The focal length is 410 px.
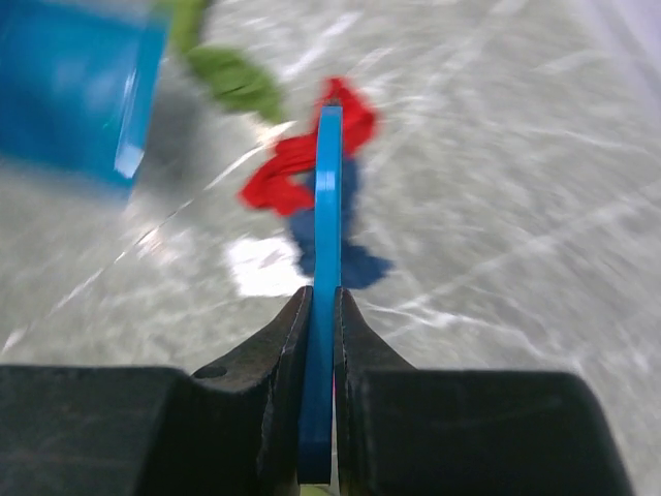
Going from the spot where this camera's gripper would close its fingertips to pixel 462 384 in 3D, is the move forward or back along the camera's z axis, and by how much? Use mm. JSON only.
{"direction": "back", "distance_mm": 114}

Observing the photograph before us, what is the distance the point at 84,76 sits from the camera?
0.846 ft

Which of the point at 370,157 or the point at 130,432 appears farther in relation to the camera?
the point at 370,157

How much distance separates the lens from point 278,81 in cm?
35.9

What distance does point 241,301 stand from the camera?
1.213 feet

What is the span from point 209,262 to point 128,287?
0.075m

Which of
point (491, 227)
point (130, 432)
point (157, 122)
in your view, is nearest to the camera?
point (130, 432)

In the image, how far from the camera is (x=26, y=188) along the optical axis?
0.352 metres

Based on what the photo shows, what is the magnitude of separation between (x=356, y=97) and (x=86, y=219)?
26.3cm

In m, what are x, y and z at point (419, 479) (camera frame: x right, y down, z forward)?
(0.006, 0.018, 0.031)

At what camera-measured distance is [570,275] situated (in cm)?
38.8

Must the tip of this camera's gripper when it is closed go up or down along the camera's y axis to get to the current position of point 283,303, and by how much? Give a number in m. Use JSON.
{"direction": "down", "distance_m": 0.034}

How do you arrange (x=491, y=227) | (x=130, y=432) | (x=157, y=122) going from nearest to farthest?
(x=130, y=432), (x=157, y=122), (x=491, y=227)

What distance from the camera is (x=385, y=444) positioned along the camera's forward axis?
0.032 m

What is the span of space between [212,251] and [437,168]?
21.8cm

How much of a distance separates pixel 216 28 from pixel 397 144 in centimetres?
18.8

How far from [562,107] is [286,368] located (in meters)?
0.401

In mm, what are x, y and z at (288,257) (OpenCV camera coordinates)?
(-45, 11, 370)

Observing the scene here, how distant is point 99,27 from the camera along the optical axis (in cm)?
26.3

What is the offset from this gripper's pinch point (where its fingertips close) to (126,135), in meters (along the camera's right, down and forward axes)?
(-0.135, -0.091, 0.119)

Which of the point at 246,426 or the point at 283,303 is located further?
the point at 283,303

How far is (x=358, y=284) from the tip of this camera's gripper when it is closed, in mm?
227

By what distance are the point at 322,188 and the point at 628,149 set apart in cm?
38.3

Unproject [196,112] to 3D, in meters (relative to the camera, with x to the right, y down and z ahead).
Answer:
(-0.124, -0.118, 0.357)

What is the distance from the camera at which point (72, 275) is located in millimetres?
359

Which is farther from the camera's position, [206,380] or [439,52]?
[439,52]

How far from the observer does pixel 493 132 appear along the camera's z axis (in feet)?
1.228
